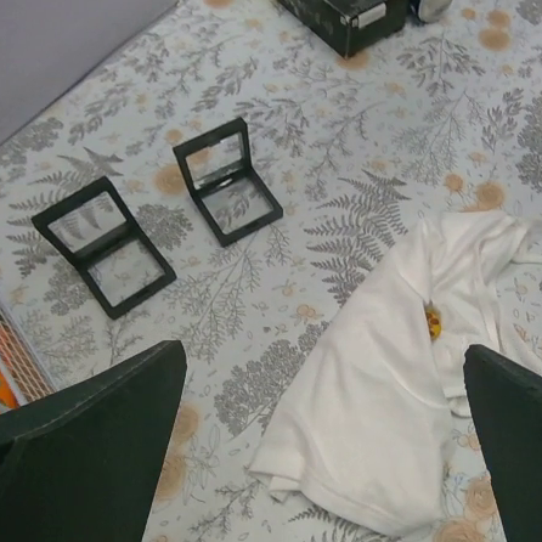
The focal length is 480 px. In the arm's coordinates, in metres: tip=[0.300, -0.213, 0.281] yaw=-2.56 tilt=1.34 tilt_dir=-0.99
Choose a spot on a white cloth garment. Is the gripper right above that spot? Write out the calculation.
White cloth garment: pixel (356, 440)
Where the gripper would land: (318, 462)
Offset right in the image: about 0.029 m
Offset up in the image: about 0.015 m
Image right, in the arm's axes = (cos(yaw), sin(yaw)) = (cos(-2.56), sin(-2.56)) = (-0.836, -0.549)
Image up, in the arm's axes = (-sin(yaw), cos(yaw)) = (0.549, -0.836)
Move = offset right * image right + offset up * image up = 0.029 * (-0.836, -0.549) + 0.015 * (0.549, -0.836) = (-0.016, -0.028) m
Goal = tip + move = (0.300, -0.213) + (-0.016, -0.028) = (0.284, -0.241) m
Length of the move = sqrt((-0.016)^2 + (-0.028)^2) = 0.032 m
Lined up (within 0.02 m)? 0.032 >= 0.02, so no
